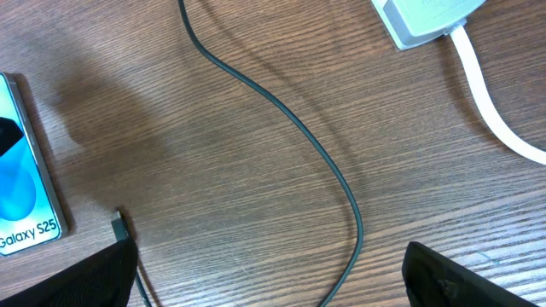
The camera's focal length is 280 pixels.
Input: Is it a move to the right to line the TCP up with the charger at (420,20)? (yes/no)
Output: yes
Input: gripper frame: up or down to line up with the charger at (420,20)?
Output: up
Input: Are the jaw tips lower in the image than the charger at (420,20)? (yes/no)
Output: yes
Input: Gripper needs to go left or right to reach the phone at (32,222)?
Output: left
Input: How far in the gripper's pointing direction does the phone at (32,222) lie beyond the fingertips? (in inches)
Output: roughly 4.2 in
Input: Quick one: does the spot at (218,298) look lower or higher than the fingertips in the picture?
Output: lower
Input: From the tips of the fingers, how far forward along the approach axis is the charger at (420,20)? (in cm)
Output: roughly 11.2 cm
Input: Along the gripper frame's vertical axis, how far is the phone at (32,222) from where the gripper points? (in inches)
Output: 2.9 in down
